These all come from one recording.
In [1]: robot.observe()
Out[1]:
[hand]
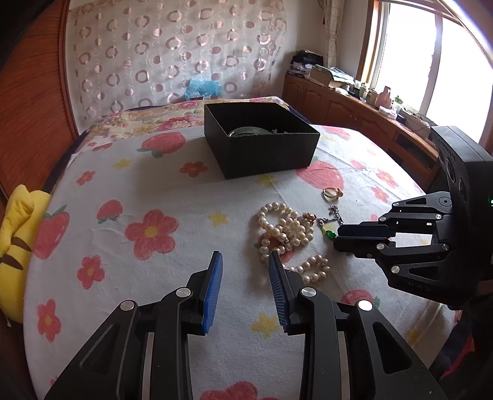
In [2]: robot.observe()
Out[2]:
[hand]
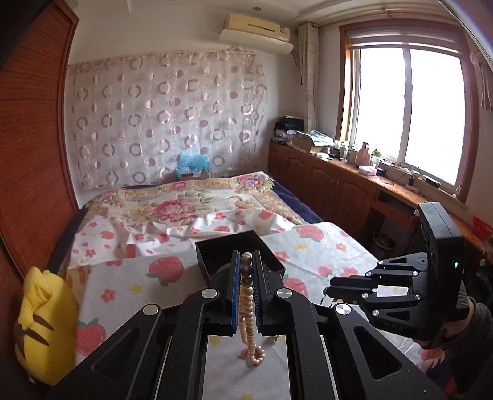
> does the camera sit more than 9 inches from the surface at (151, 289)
yes
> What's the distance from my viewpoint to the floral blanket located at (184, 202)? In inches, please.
47.4
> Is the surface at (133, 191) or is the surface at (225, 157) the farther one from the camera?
surface at (225, 157)
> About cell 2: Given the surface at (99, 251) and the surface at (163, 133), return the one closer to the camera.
surface at (99, 251)
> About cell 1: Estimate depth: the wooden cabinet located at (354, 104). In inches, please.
46.2
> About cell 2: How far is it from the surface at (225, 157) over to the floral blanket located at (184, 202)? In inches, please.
44.9
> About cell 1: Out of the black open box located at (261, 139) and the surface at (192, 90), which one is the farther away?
surface at (192, 90)
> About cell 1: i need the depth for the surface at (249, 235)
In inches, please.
6.9
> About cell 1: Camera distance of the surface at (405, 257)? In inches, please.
4.1
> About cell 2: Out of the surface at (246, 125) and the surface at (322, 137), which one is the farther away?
surface at (246, 125)
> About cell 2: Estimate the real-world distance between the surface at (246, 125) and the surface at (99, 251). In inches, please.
77.3
